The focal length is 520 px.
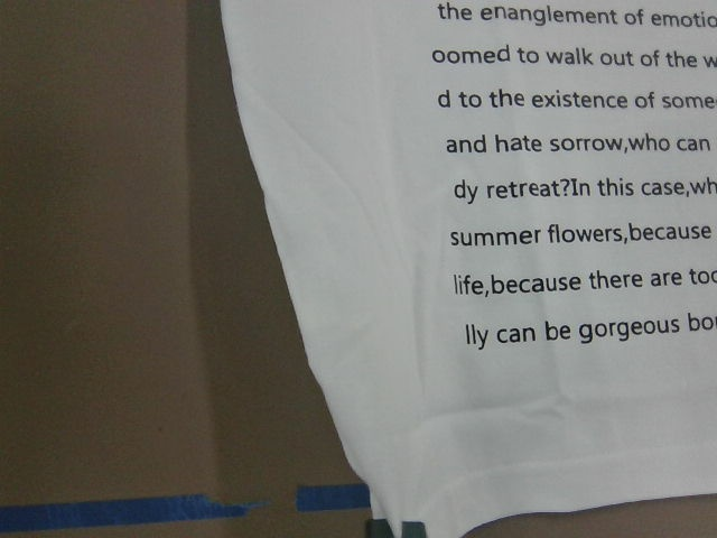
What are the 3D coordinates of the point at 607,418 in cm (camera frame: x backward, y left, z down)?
(-23.5, -11.2, 6.6)

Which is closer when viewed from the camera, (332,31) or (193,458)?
(193,458)

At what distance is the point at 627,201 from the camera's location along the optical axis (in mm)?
248

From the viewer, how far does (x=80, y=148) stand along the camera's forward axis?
0.224 metres

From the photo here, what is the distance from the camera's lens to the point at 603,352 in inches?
9.34

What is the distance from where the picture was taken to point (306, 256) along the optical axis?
213 mm

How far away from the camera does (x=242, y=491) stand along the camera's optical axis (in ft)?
0.702

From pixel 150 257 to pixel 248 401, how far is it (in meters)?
0.074

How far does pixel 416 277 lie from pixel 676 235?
0.129 metres

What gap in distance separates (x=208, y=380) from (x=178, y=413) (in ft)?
0.058

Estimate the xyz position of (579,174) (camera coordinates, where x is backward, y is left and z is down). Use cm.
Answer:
(-24.7, -10.4, -4.6)

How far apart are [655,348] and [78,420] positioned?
0.833 feet

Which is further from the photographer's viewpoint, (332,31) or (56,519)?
(332,31)

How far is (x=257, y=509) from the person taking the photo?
213 mm

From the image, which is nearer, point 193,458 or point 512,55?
point 193,458

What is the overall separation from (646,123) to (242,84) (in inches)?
7.64

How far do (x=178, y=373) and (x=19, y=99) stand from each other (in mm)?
136

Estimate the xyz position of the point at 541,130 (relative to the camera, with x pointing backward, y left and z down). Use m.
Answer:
(-0.247, -0.087, -0.067)

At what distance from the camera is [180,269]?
0.223 meters

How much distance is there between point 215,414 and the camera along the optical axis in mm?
218

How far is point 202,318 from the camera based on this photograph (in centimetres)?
22.2
